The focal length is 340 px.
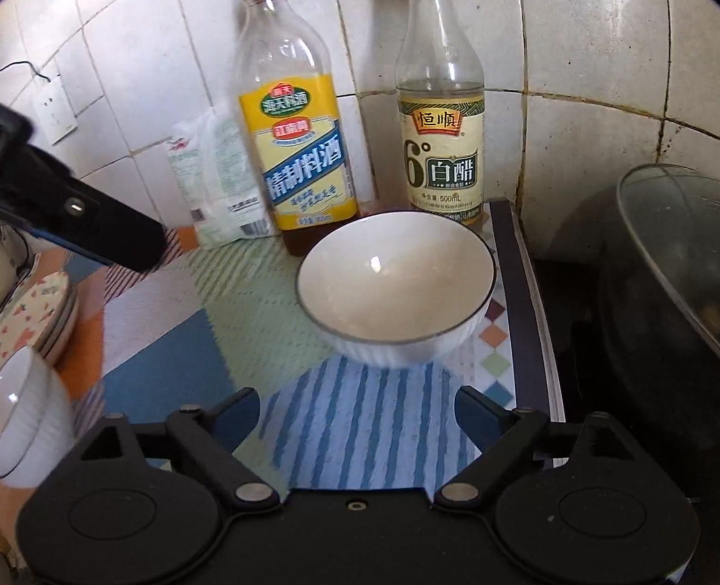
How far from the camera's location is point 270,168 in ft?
0.869

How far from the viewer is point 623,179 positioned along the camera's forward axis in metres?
0.178

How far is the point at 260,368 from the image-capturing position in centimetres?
23.8

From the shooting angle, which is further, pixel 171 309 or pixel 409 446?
pixel 171 309

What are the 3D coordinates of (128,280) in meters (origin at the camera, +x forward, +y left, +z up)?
(0.364, 0.286, 0.020)

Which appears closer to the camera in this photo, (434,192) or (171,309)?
(434,192)

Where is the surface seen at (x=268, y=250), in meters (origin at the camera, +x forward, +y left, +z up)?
(0.345, 0.093, 0.044)

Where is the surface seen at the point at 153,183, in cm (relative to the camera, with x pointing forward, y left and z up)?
(38.6, 27.0, 14.7)

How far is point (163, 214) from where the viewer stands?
41.8cm

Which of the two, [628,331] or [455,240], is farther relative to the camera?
[455,240]

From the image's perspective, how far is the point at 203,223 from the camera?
33.4 centimetres

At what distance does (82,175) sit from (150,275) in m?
0.240

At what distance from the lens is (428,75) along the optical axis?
0.662 ft

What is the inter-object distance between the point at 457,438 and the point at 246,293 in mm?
214

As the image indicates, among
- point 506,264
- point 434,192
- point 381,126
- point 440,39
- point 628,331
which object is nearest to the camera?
point 628,331

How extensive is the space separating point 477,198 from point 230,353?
8.90 inches

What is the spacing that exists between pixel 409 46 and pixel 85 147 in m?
0.448

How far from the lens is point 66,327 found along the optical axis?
0.281 m

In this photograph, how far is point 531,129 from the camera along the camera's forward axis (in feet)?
0.869

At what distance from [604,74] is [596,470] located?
32.0cm

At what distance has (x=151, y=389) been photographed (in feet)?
0.779

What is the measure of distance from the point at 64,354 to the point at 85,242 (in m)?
0.344

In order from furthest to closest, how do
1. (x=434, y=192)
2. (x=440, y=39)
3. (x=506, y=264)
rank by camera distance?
(x=506, y=264), (x=434, y=192), (x=440, y=39)
